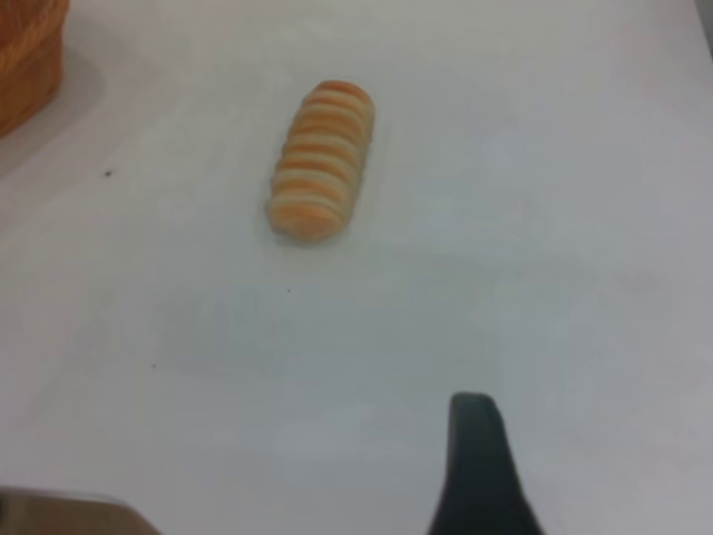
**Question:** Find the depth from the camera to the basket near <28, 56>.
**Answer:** 18.8 in

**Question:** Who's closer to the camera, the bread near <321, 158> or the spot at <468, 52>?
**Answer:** The bread near <321, 158>

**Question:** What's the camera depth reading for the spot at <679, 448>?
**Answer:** 16.9 in

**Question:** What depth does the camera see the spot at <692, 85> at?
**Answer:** 23.4 in

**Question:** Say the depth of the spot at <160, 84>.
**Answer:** 22.9 in

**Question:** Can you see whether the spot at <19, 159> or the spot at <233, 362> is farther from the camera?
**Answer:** The spot at <19, 159>

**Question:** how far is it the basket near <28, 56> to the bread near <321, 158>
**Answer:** 8.5 in

